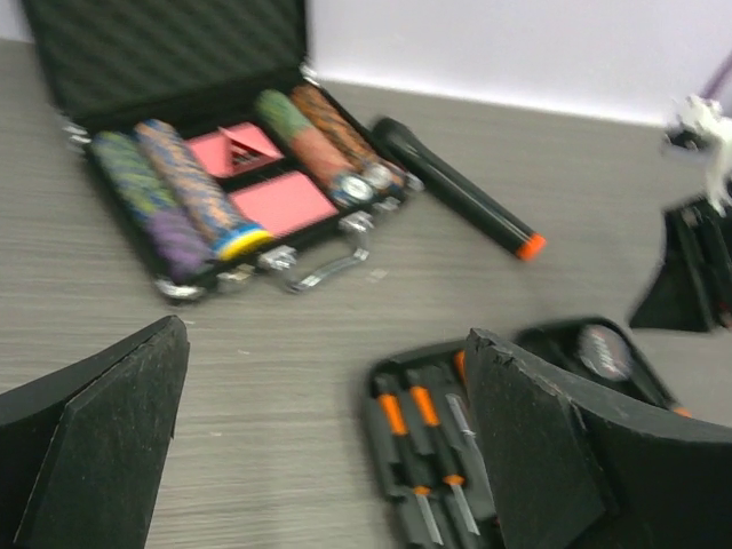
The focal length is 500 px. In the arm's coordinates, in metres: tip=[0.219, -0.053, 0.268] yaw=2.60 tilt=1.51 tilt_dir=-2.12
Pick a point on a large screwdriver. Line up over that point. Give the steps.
Large screwdriver: at (418, 479)
Going straight down, the gripper lands at: (248, 514)
Error right in the image ≈ 0.122 m
Error up in the image ≈ 0.024 m
Image right, in the arm's axes = (cos(yaw), sin(yaw)) = (cos(2.60), sin(2.60)) = (-0.857, 0.516)
Image up, in the arm's axes = (-sin(yaw), cos(yaw)) = (-0.516, -0.857)
Move = error right * image right + error up * image up = 0.122 * (-0.857, 0.516) + 0.024 * (-0.516, -0.857) = (-0.117, 0.042) m
New position = tip + move = (0.219, -0.053) + (-0.117, 0.042) = (0.102, -0.011) m
Distance to move = sqrt((-0.117)^2 + 0.042^2) = 0.124 m
Lined up before moving (within 0.02 m)? 0.124 >= 0.02, so no
